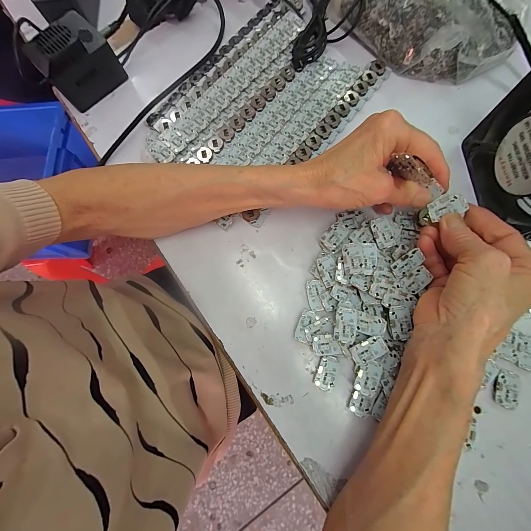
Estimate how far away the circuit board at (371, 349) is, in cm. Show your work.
Endpoints: (352, 358), (385, 342)
Physical size ~ 3.2 cm
Apparent size = sqrt((385 - 352)**2 + (358 - 342)**2) = 37 px
Focal length ~ 260 px
Distance = focal length * physical size / apparent size = 260 * 3.2 / 37 = 22.5 cm
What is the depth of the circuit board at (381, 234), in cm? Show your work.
Endpoints: (379, 217), (389, 247)
Physical size ~ 3.1 cm
Apparent size = sqrt((389 - 379)**2 + (247 - 217)**2) = 32 px
Distance = focal length * physical size / apparent size = 260 * 3.1 / 32 = 25.2 cm
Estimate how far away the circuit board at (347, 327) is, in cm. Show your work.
Endpoints: (348, 307), (343, 344)
Physical size ~ 3.2 cm
Apparent size = sqrt((348 - 343)**2 + (344 - 307)**2) = 37 px
Distance = focal length * physical size / apparent size = 260 * 3.2 / 37 = 22.5 cm
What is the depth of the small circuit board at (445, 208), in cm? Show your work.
Endpoints: (427, 213), (466, 202)
Physical size ~ 3.5 cm
Apparent size = sqrt((466 - 427)**2 + (213 - 202)**2) = 41 px
Distance = focal length * physical size / apparent size = 260 * 3.5 / 41 = 22.2 cm
